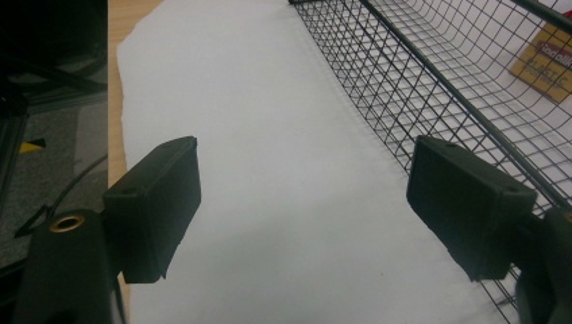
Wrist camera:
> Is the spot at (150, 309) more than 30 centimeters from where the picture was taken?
no
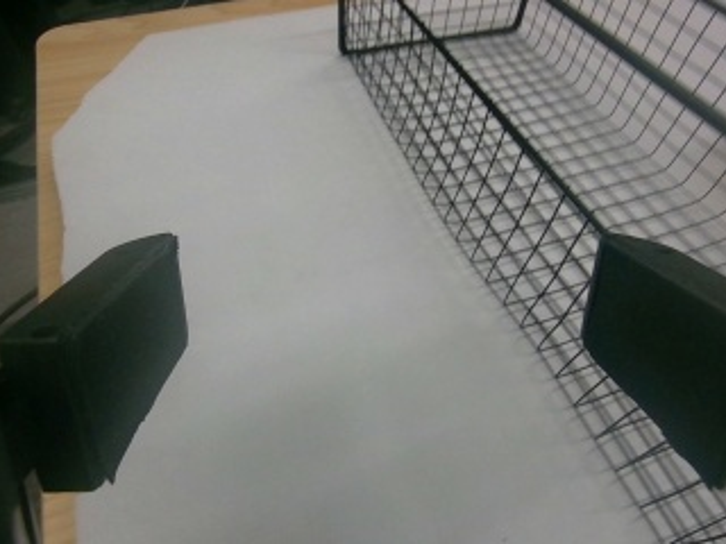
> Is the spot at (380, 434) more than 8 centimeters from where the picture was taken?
yes
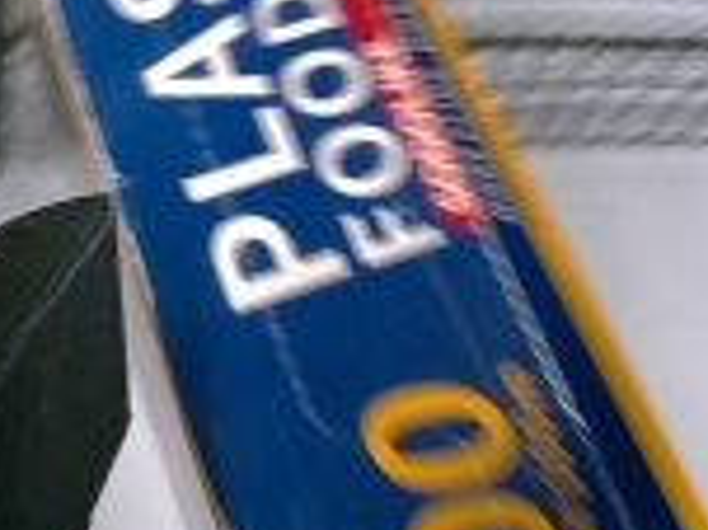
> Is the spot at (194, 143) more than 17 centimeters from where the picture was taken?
no
